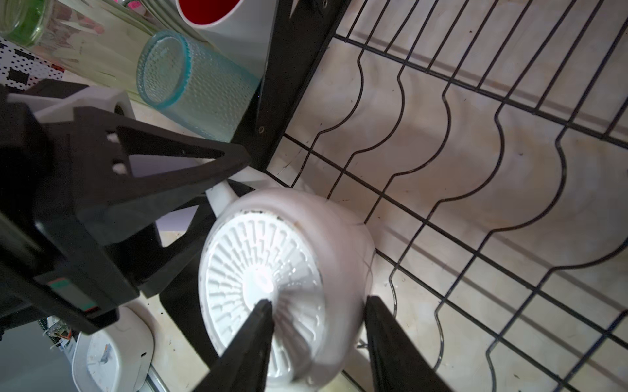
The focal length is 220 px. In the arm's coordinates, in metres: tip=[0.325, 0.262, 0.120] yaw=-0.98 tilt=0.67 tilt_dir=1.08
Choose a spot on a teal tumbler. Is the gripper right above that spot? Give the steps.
Teal tumbler: pixel (194, 91)
Going straight down, the gripper lands at: (317, 318)
Gap right in the image ≈ -0.103 m
Gap up in the image ≈ 0.125 m
Image right, in the arm's axes = (cos(yaw), sin(yaw)) = (cos(-0.98), sin(-0.98)) = (0.557, -0.830)
Image up, in the arm's axes = (-sin(yaw), cos(yaw)) = (0.830, 0.557)
Move = gap right · image right + gap up · image up = -0.103 · (0.557, -0.830) + 0.125 · (0.830, 0.557) = (0.046, 0.155) m
Target = tip + move = (0.325, 0.262) + (0.046, 0.155) = (0.371, 0.417) m
Length of the move = √(0.046² + 0.155²) = 0.162 m
Lined up (within 0.02 m)? 0.162 ≥ 0.02, so no
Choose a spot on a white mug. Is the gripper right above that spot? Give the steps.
White mug: pixel (263, 271)
Going straight down, the gripper lands at: (317, 318)
Gap right in the image ≈ -0.022 m
Gap up in the image ≈ 0.017 m
Image right, in the arm's axes = (cos(yaw), sin(yaw)) = (cos(-0.98), sin(-0.98)) = (0.557, -0.830)
Image up, in the arm's axes = (-sin(yaw), cos(yaw)) = (0.830, 0.557)
Move = gap right · image right + gap up · image up = -0.022 · (0.557, -0.830) + 0.017 · (0.830, 0.557) = (0.002, 0.028) m
Target = tip + move = (0.325, 0.262) + (0.002, 0.028) = (0.327, 0.290) m
Length of the move = √(0.002² + 0.028²) = 0.028 m
Lined up (within 0.02 m)? 0.028 ≥ 0.02, so no
